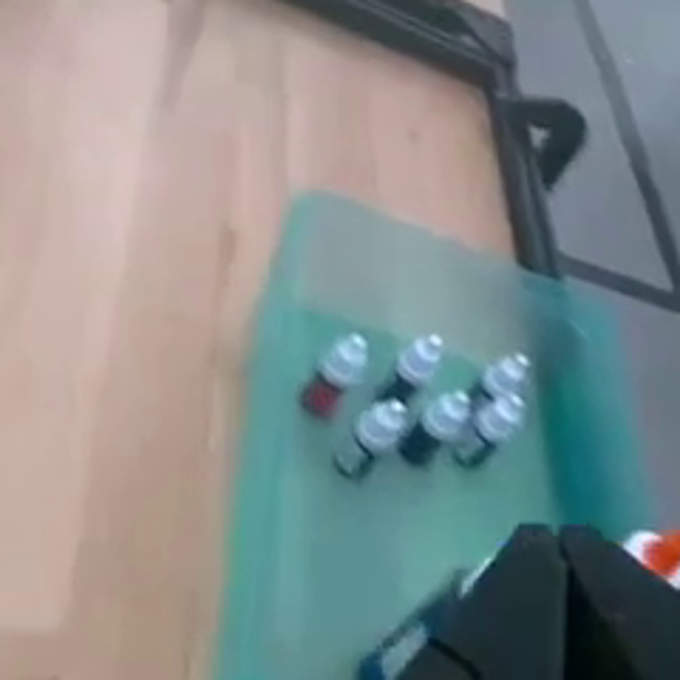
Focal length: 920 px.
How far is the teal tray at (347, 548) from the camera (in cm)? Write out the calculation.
Real span ≈ 19.0 cm
Edge pixels: (240, 468), (645, 516)
Span in pixels = √((645 − 240)² + (516 − 468)²) = 408 px
Depth = focal length × real span ÷ span in pixels = 920 × 19.0 ÷ 408 = 42.8 cm
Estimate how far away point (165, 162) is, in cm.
50.0
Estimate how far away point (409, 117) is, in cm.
65.1
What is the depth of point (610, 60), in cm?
337.4
